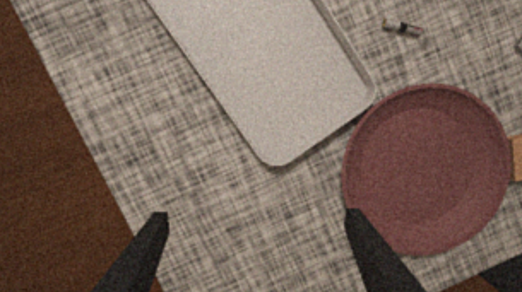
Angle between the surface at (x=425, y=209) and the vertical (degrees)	90°
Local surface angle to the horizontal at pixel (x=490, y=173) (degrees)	38°
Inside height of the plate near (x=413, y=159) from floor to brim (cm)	2.1 centimeters
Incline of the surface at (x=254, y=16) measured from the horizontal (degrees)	0°
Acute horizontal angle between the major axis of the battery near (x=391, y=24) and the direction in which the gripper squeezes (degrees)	13°
